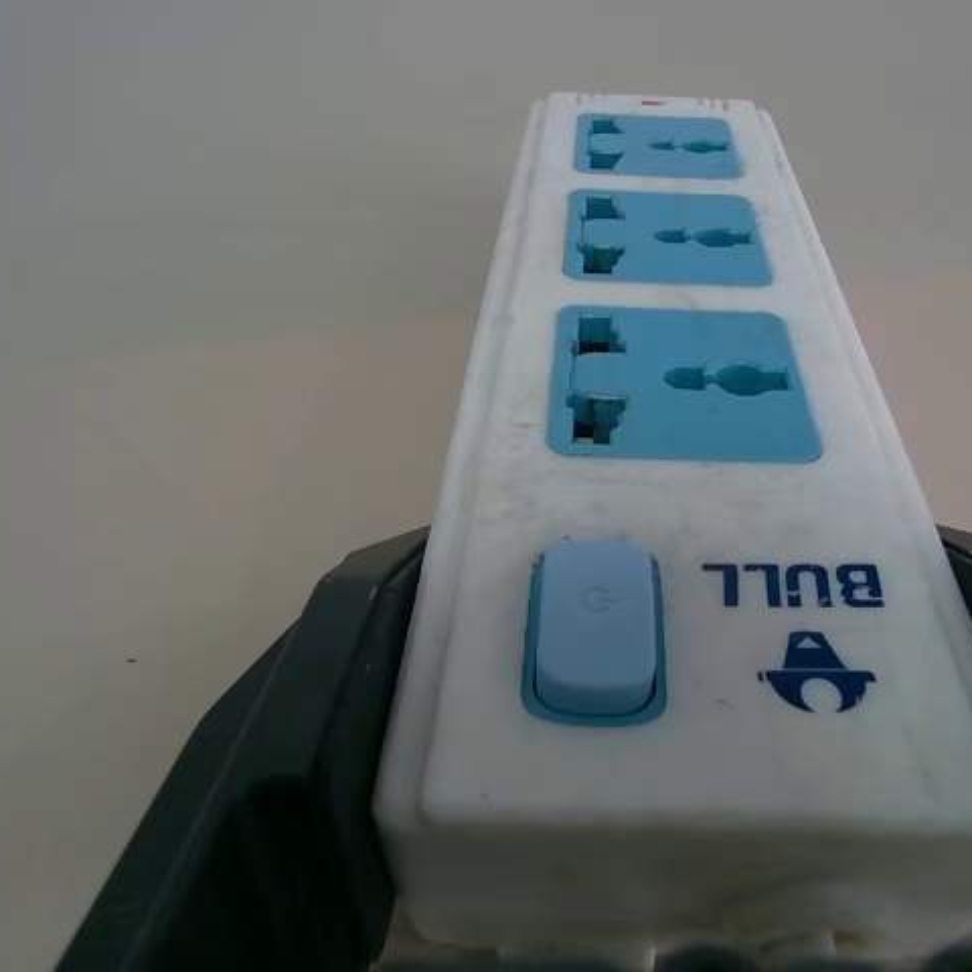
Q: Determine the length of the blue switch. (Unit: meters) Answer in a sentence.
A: In real life, the blue switch is about 0.017m long.
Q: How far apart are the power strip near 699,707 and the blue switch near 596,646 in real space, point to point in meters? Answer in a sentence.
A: The distance of the power strip near 699,707 from the blue switch near 596,646 is about 0.010m.
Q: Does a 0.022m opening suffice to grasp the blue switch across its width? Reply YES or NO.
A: YES
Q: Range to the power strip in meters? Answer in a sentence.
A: Seen from the camera, the power strip lies at a depth of 0.068m.
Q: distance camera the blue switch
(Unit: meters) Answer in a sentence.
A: The blue switch appears at a camera distance of 0.068m.
